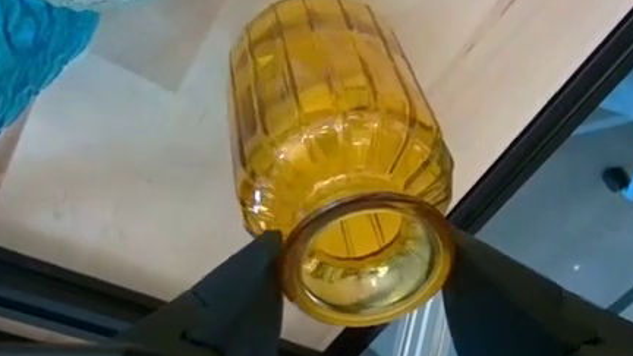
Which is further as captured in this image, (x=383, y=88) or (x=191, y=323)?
(x=383, y=88)

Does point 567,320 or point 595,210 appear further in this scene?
point 595,210

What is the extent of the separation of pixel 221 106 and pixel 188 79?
0.02 meters

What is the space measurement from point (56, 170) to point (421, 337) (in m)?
0.18

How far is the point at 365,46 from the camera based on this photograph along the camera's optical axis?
0.13 metres

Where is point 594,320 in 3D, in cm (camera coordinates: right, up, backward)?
(3.8, -1.9, -6.4)

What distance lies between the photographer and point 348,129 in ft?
0.33

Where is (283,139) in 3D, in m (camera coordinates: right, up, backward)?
(-0.007, 0.008, -0.104)

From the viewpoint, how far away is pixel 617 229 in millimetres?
1432

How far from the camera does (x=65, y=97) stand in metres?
0.18

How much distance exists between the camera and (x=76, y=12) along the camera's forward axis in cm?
14.5

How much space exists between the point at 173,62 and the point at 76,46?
3.4cm

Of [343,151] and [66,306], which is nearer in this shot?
[343,151]

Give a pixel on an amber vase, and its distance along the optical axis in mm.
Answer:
(342, 175), 101 mm

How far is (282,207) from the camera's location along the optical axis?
0.11 metres

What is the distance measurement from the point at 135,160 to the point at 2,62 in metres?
0.10

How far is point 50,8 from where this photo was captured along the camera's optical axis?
124 mm

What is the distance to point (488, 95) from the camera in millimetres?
204
